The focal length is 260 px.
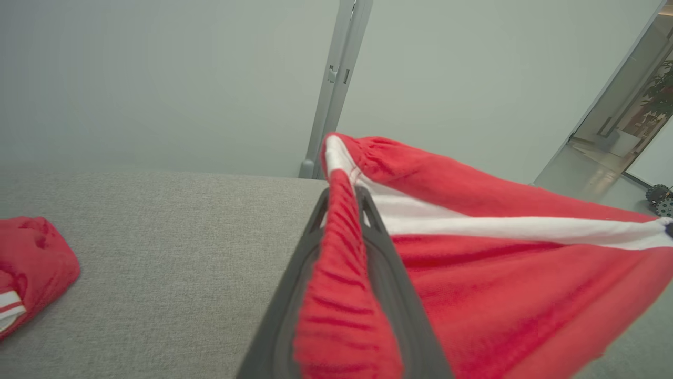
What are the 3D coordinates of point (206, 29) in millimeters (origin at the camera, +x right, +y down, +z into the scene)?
(-261, -305, 504)

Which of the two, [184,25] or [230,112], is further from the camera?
[230,112]

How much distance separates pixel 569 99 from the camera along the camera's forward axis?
915mm

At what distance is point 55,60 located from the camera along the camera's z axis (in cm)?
45.6

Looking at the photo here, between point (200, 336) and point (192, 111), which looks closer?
point (200, 336)

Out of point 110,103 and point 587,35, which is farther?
point 587,35

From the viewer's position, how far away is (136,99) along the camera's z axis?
53.6 centimetres

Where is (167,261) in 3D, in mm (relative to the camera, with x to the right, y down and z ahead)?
(-158, 75, 235)

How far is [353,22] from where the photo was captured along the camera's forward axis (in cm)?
58.2

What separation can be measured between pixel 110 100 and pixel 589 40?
135.9cm

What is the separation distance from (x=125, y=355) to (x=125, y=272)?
7.2 centimetres

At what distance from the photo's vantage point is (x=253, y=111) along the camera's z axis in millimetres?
621

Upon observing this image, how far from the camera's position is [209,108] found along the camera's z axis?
590mm

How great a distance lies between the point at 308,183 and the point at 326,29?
1.238 ft

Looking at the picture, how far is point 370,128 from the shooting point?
747 mm

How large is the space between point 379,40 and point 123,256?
0.64 meters

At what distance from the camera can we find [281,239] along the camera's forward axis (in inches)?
11.50

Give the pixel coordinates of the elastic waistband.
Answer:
(342,295)
